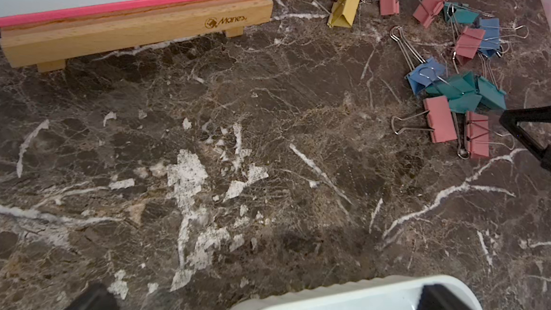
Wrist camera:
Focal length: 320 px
For a robot that picked up the wooden stand located at (44, 45), which way would it carry it to reach the yellow clip located at (345, 7), left or right in the frame?
Answer:
Right
Which way does the yellow clip located at (345, 7) need to move relative to the camera to reach the wooden stand located at (44, 45), farther or closer?
Answer:
Closer
